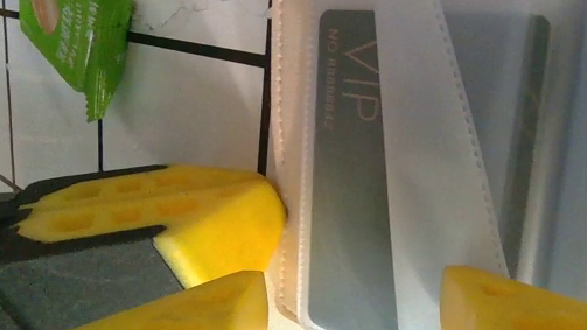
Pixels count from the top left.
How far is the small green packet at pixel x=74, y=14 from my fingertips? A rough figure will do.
15 centimetres
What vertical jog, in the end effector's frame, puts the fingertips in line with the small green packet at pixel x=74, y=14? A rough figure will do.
up by 3 centimetres
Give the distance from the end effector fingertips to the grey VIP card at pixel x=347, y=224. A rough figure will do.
3 centimetres
